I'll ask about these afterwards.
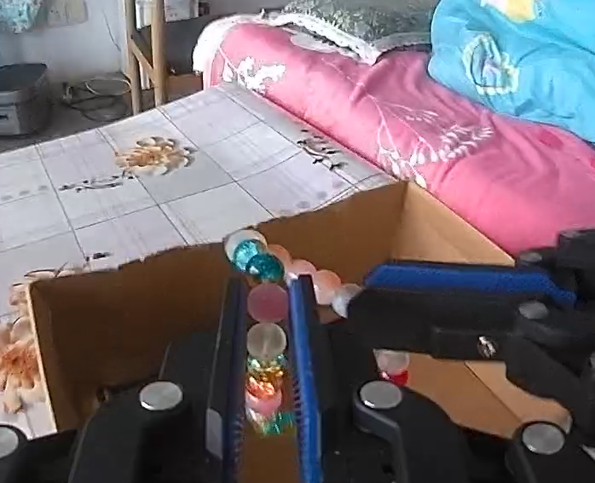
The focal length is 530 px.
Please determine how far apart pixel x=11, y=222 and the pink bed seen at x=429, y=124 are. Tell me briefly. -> roughly 546 mm
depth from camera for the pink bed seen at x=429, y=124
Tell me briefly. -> Approximately 687 mm.
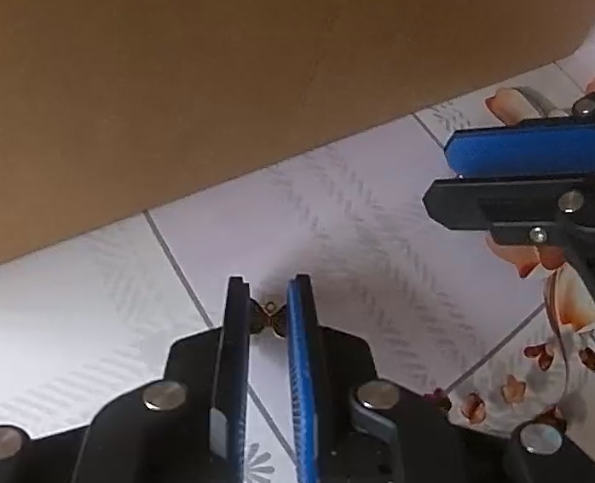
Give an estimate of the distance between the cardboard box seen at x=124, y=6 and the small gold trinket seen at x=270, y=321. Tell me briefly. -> That's roughly 87 mm.
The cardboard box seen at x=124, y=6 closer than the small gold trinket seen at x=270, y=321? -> yes
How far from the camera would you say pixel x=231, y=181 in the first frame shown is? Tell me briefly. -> I'd estimate 626 mm.
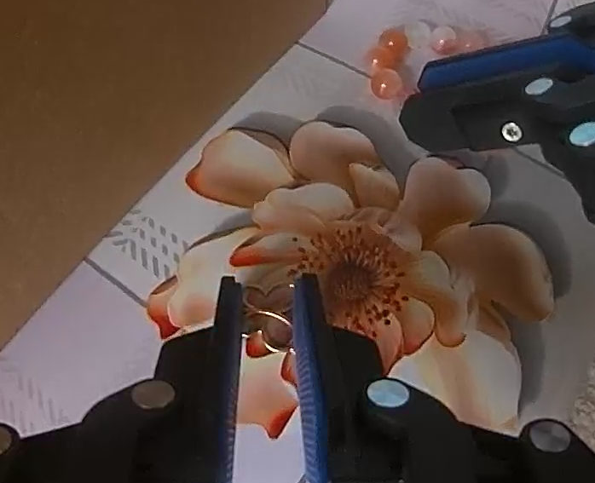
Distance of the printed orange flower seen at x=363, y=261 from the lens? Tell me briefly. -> It's 138 mm away.
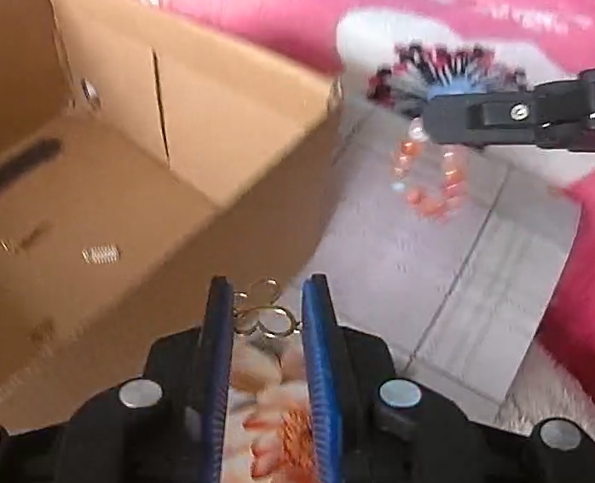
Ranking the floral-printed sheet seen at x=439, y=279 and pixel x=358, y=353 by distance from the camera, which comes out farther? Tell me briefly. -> The floral-printed sheet seen at x=439, y=279, it's more distant.
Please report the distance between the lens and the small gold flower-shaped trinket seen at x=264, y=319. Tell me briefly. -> 263 mm from the camera.
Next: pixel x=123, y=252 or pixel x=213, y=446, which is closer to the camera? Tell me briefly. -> The nearer one is pixel x=213, y=446.
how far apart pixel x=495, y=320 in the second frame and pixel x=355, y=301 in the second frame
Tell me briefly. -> Straight line: 45 mm.
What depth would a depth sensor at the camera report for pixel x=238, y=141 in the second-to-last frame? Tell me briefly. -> Its depth is about 153 mm.
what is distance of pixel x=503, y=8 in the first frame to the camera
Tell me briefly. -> Close to 849 mm.
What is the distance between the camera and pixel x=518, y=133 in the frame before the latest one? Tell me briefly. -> Around 116 mm.
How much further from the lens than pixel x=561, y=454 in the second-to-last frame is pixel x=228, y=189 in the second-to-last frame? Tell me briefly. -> About 81 mm further away.
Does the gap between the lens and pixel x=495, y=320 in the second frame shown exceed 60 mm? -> yes
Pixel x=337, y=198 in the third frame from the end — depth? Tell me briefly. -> Close to 160 mm.
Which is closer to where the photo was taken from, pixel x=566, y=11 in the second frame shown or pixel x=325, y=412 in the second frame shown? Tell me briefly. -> Pixel x=325, y=412 in the second frame shown is closer to the camera.
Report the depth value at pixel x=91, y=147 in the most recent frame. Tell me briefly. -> It's roughly 322 mm from the lens.
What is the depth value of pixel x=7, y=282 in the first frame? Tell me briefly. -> Somewhere near 454 mm.
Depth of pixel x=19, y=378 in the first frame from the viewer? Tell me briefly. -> It's roughly 369 mm from the lens.
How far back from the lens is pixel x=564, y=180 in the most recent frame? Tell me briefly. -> Roughly 322 mm from the viewpoint.
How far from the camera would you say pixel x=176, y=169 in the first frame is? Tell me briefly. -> It's roughly 641 mm from the lens.
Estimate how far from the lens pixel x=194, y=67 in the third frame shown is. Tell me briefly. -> Pixel x=194, y=67 in the third frame shown sits about 125 mm away.
